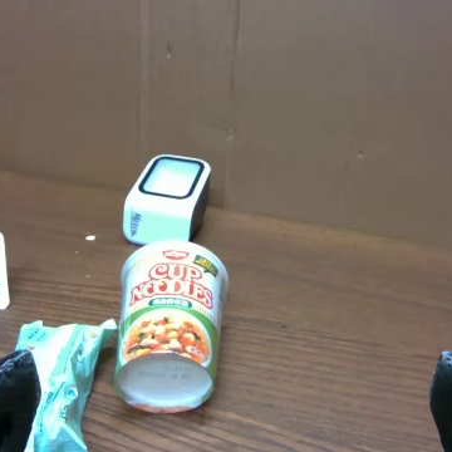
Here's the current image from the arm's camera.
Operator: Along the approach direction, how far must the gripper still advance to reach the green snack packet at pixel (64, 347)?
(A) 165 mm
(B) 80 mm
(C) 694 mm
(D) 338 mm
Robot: A
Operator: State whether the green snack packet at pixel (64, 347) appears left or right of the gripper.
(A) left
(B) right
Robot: A
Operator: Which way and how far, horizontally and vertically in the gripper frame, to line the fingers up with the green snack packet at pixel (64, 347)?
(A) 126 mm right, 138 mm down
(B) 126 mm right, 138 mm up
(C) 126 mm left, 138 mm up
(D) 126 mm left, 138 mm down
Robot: D
